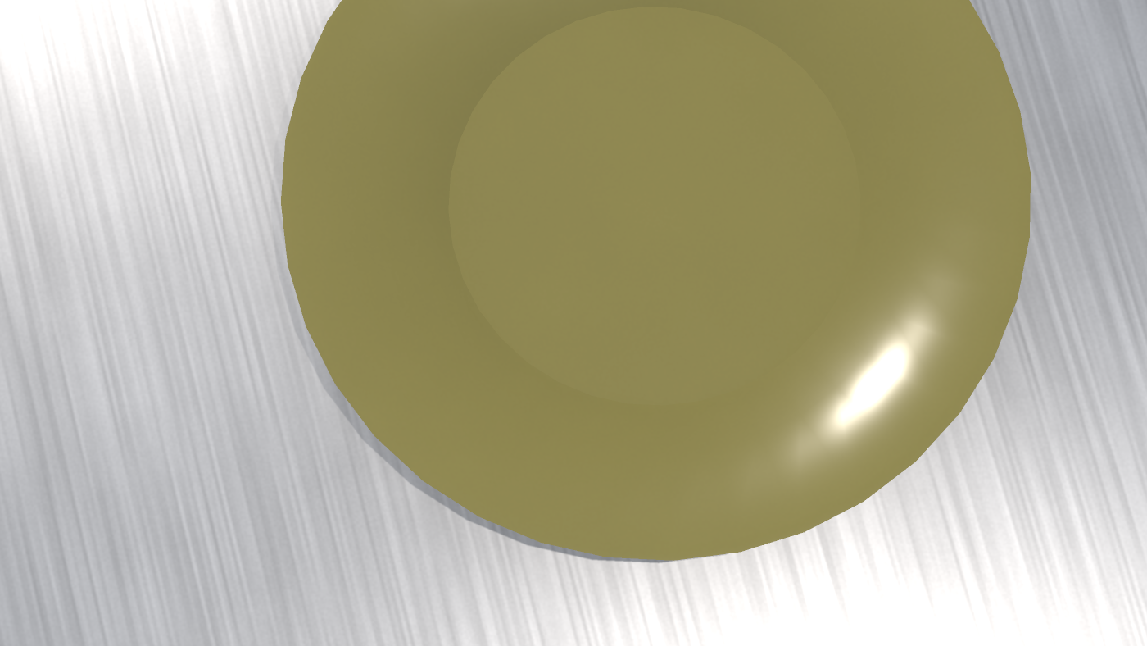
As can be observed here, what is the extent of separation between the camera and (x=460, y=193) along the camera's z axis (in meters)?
0.594

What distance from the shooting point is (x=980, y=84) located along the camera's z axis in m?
0.588

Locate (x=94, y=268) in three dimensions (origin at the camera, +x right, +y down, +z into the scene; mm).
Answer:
(-99, -11, 595)

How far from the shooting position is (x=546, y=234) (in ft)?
1.943

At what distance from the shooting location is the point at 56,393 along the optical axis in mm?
589

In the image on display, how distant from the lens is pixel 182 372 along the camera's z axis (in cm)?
59.0

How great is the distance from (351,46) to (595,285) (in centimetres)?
7.0

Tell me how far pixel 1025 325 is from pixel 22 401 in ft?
0.678

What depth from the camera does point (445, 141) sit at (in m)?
0.595

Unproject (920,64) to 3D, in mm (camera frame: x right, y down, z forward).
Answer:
(71, -53, 591)

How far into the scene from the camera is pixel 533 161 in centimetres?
59.6

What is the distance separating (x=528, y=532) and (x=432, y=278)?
0.190ft

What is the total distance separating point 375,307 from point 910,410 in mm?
109

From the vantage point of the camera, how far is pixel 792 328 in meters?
0.588

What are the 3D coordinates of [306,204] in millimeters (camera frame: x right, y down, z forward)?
(-54, -24, 582)

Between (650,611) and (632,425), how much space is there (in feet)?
0.124

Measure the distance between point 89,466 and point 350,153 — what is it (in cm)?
8.3

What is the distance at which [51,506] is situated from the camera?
0.584 metres
